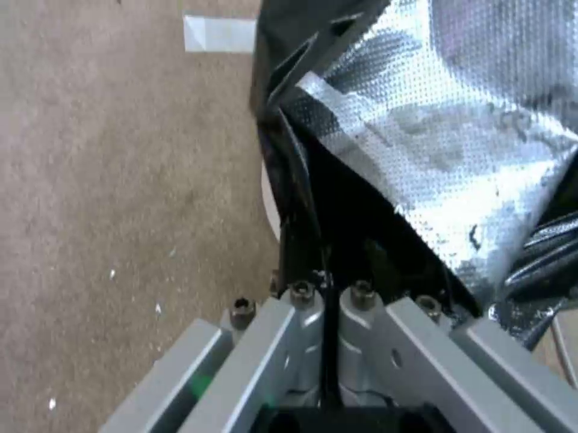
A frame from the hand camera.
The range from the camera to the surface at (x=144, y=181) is 34.7 cm.
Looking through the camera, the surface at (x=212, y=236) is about 34.9 cm away.
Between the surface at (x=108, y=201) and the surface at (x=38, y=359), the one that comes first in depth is the surface at (x=38, y=359).
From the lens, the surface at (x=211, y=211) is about 35.6 cm away.
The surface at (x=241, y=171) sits 37.8 cm from the camera.
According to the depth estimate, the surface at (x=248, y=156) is 38.6 cm from the camera.
